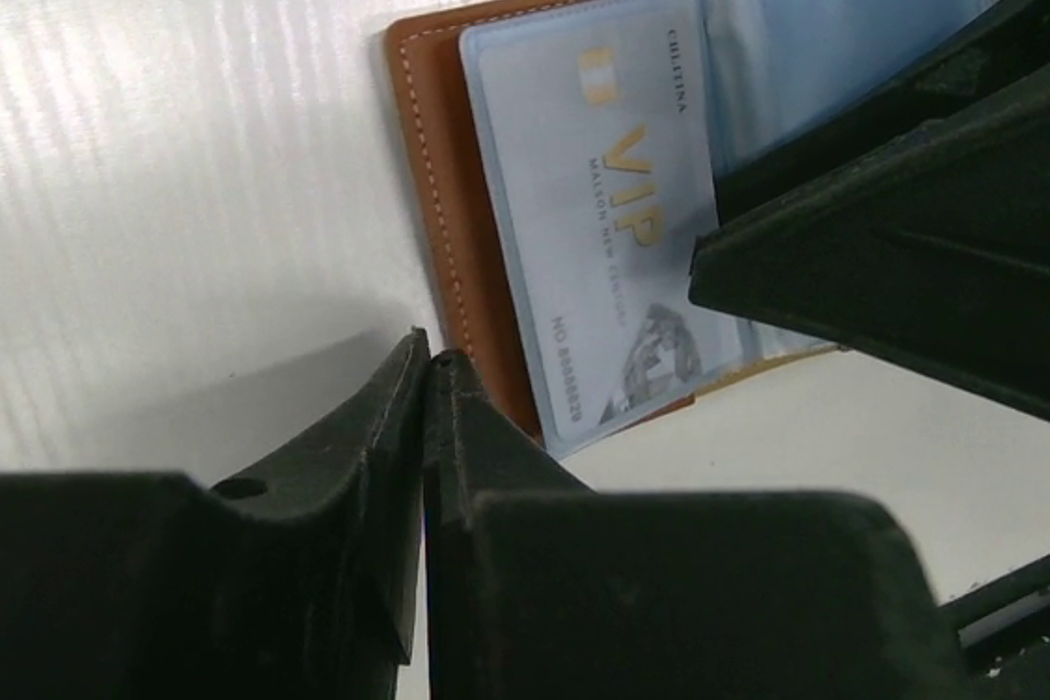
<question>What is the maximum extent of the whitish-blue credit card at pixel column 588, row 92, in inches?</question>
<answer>~3.7 in.</answer>
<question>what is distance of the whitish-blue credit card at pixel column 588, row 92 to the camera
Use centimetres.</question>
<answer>~15.5 cm.</answer>
